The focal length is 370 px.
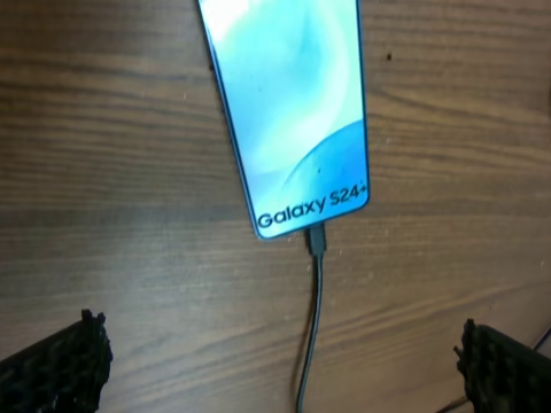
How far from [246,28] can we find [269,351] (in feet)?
0.709

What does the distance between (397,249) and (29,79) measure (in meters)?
0.240

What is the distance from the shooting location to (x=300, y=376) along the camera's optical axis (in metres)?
0.300

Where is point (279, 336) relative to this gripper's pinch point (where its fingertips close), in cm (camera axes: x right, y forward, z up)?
(0.1, 17.7, -6.1)

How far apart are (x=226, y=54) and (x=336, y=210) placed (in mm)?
109

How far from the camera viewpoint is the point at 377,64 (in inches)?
8.04

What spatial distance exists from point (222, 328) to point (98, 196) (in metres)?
0.120

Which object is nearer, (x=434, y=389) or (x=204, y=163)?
(x=204, y=163)

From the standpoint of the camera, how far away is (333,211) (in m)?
0.227

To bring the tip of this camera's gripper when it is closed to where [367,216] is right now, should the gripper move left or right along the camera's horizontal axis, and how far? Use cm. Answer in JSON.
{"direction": "right", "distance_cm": 6.0}

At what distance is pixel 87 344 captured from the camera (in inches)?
3.44

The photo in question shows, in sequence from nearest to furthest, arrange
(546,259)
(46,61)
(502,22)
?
1. (46,61)
2. (502,22)
3. (546,259)

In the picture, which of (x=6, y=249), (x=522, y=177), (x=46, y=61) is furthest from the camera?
(x=522, y=177)

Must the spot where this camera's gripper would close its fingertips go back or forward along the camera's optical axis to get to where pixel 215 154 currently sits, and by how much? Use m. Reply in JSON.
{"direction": "forward", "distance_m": 0.103}

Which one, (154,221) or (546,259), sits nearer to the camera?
(154,221)

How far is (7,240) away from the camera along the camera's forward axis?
18.4 cm

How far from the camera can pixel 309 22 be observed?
0.175 metres

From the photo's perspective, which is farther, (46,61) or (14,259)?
(14,259)

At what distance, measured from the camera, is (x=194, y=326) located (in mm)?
243

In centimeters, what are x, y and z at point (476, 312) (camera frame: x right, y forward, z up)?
(19.0, 34.3, -10.0)

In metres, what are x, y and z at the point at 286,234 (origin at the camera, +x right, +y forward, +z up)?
(0.007, 0.235, -0.018)

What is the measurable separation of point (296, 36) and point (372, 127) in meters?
0.074

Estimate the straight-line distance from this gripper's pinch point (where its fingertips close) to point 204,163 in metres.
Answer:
0.124

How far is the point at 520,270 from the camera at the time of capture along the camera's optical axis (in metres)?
0.336

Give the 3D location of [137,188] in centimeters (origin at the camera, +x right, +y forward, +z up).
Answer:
(-7.0, 19.3, 0.9)

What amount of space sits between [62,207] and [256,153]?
9.9 cm

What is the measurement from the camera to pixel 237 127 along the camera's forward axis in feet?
0.616
